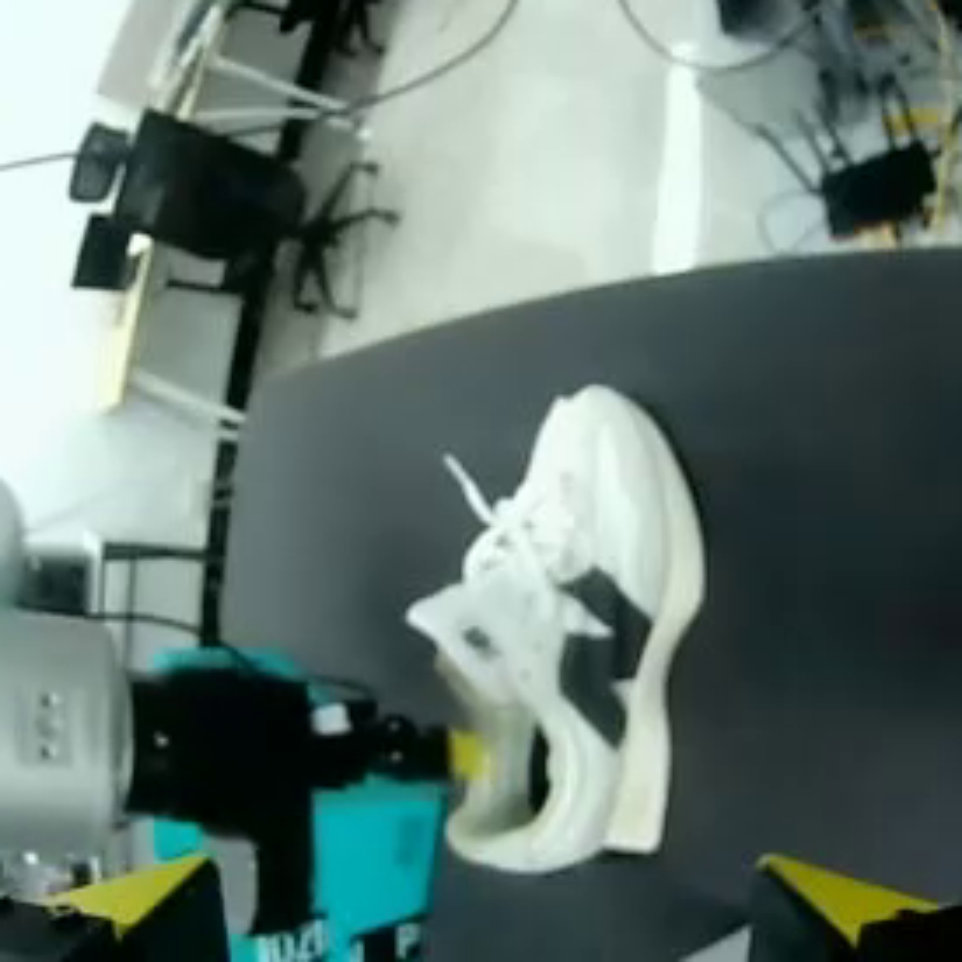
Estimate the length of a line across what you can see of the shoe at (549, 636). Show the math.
Real span ≈ 27.9 cm
Edges: (509, 870), (592, 390)
Apparent span = sqrt((592 - 509)^2 + (870 - 390)^2) = 487 px
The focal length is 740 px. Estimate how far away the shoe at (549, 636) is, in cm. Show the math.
Distance = focal length * real span / apparent span = 740 * 27.9 / 487 = 42.4 cm
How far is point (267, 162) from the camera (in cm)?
211.1
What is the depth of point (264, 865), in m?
0.27
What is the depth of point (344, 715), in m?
0.31
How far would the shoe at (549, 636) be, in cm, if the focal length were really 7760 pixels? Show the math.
Distance = focal length * real span / apparent span = 7760 * 27.9 / 487 = 444.6 cm
